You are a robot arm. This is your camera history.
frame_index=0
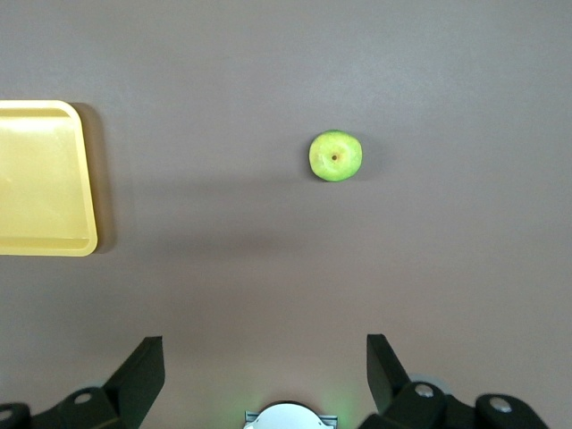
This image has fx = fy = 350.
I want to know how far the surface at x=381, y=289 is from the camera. 0.613 m
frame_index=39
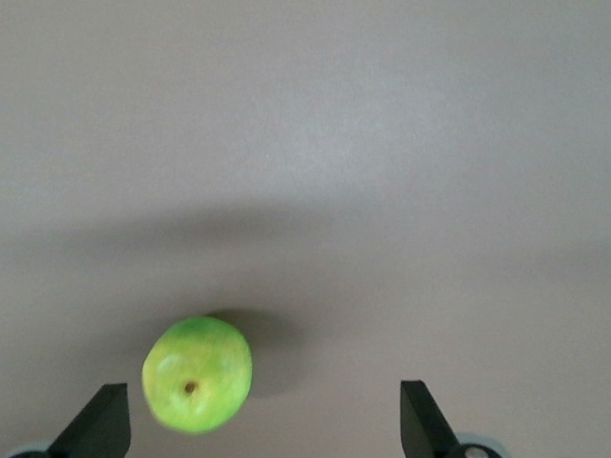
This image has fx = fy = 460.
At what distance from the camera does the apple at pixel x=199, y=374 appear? 0.325 m
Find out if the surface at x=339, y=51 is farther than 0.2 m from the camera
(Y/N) Y
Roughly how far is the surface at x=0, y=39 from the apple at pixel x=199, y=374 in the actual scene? 0.300 m
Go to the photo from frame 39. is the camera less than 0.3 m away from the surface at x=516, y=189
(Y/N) N
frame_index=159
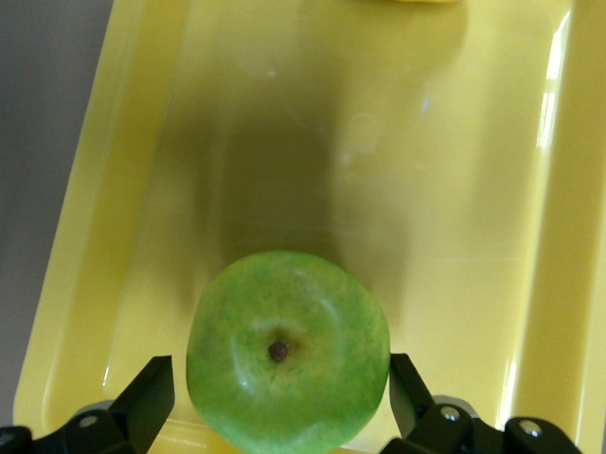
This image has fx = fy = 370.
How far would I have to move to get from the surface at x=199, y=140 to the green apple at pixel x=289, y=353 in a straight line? 0.123 m
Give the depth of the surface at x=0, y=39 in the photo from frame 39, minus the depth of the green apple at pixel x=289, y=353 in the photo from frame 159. 0.220 m
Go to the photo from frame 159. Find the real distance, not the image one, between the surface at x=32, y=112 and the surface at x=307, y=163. 0.151 m
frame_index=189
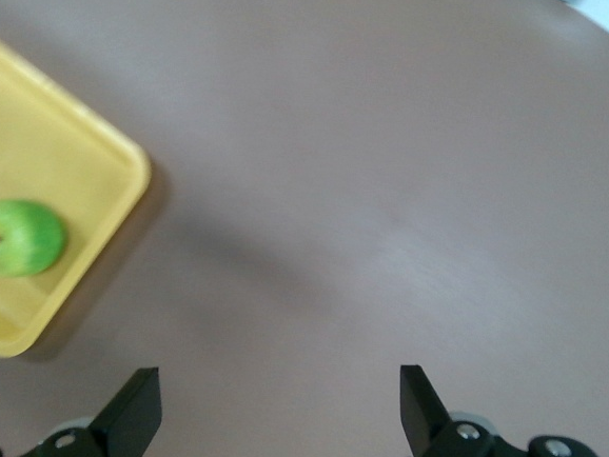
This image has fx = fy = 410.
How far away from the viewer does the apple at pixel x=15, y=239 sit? 0.384 m
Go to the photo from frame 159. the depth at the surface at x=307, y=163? 0.196 m
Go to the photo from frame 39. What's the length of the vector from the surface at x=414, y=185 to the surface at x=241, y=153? 0.143 m
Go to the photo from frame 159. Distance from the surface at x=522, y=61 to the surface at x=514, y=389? 0.181 m
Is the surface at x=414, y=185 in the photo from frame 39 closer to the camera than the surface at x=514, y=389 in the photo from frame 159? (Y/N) N
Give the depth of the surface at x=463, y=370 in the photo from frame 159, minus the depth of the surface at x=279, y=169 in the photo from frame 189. -0.243 m
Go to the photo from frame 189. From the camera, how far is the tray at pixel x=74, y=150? 0.451 m
